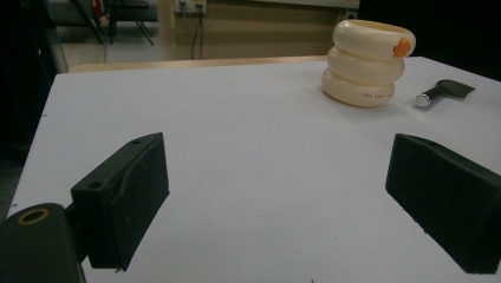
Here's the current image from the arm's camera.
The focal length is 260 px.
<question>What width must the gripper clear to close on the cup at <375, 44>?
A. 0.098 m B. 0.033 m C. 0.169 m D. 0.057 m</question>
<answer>A. 0.098 m</answer>
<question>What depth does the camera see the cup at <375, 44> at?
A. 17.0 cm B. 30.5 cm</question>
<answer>B. 30.5 cm</answer>
